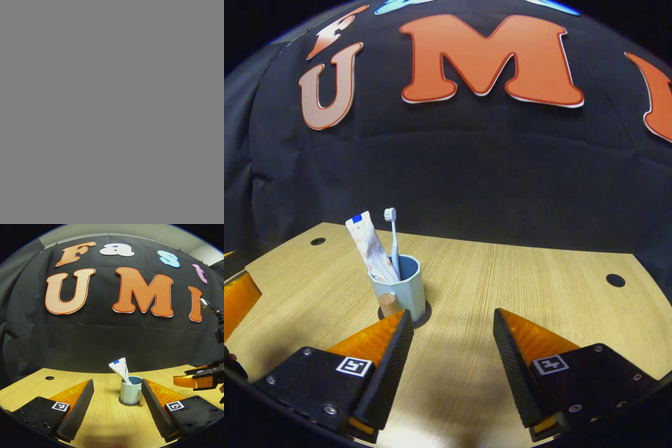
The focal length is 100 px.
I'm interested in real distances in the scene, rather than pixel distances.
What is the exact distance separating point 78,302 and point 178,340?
67.9cm

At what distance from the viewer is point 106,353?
0.564 m

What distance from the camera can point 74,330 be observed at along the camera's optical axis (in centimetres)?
51.5

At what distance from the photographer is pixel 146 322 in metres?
0.536

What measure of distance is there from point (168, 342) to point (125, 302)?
1.326ft

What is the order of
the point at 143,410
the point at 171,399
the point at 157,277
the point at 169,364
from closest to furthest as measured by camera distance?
the point at 171,399 < the point at 143,410 < the point at 157,277 < the point at 169,364

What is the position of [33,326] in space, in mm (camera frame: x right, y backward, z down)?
(-503, -491, -76)

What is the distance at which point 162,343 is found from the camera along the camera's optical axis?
1.895 feet

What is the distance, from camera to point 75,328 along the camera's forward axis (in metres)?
0.512

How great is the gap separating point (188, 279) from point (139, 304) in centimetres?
52.4

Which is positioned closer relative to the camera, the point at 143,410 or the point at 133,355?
the point at 143,410

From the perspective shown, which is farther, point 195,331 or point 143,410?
point 195,331

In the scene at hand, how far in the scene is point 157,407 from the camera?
6.2cm

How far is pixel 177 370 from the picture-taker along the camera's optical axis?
1.938ft

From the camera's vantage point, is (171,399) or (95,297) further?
(95,297)

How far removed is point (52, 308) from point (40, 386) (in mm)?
499

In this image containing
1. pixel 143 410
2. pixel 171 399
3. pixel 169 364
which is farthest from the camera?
pixel 169 364

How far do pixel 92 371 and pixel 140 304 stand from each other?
534mm

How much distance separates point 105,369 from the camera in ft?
1.945

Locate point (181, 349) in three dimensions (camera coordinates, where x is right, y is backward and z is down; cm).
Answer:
(50.4, -58.6, 10.5)

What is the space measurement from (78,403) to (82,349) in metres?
0.490

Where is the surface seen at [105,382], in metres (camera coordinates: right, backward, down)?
(-0.039, -0.503, 0.299)

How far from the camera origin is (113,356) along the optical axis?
0.573 meters
